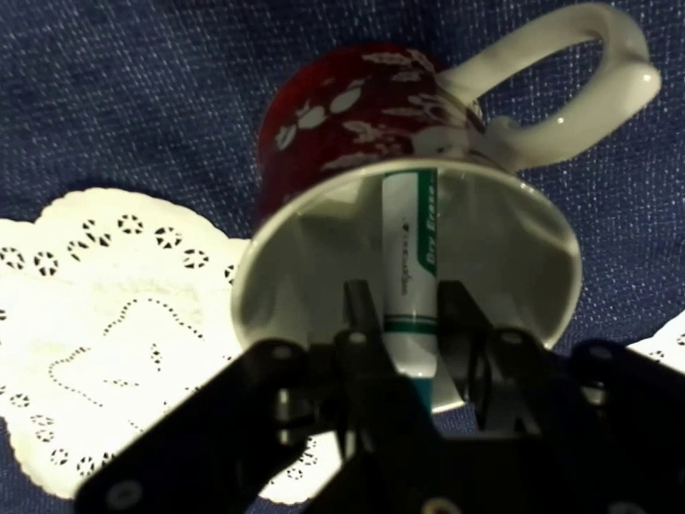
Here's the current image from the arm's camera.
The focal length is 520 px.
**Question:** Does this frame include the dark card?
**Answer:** no

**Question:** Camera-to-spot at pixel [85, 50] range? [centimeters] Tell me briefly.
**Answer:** The spot at pixel [85, 50] sits about 17.8 centimeters away.

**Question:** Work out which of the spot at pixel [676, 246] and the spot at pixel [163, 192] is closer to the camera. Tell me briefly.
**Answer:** The spot at pixel [163, 192], it seems.

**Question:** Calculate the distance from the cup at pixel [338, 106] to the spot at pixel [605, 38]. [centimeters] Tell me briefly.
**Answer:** It comes to 6.5 centimeters.

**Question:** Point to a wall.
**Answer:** I don't see any wall in this image.

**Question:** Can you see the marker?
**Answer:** yes

